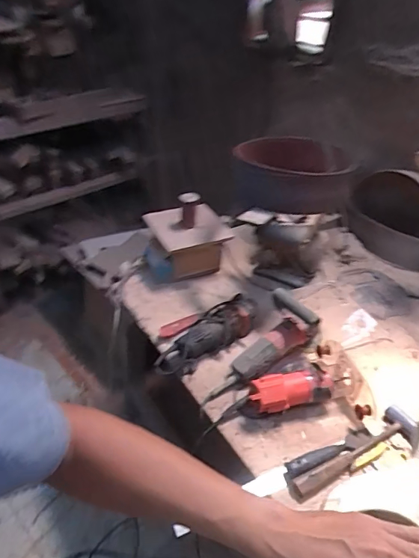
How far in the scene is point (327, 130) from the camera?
1.546 metres

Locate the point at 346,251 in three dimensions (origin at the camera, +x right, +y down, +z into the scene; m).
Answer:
(0.431, -0.086, 1.346)

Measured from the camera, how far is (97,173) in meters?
2.049

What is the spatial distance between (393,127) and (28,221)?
5.038 feet

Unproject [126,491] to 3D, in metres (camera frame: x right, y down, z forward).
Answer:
(-0.076, 0.196, 0.392)

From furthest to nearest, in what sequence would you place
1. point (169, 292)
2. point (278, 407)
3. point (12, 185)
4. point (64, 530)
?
point (12, 185) → point (64, 530) → point (169, 292) → point (278, 407)

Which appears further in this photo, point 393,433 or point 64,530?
point 64,530

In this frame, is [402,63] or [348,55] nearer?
[402,63]

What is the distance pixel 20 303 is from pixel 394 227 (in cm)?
160.0

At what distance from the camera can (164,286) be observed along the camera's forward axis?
119.6 centimetres

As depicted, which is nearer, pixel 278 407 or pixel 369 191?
pixel 278 407

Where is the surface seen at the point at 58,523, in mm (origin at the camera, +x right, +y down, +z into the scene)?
(-466, 755, 1319)

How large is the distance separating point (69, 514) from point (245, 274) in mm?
930

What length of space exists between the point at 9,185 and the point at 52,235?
0.418m

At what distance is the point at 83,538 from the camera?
128.3 centimetres

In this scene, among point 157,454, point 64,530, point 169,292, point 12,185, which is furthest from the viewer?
point 12,185

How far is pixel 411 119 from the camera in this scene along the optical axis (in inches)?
50.86

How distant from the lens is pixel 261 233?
41.19 inches

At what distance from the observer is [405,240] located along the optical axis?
4.312ft

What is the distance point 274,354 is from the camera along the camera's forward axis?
0.941 metres

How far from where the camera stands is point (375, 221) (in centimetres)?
133.5

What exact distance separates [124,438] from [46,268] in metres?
1.820

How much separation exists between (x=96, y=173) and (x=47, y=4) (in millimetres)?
692
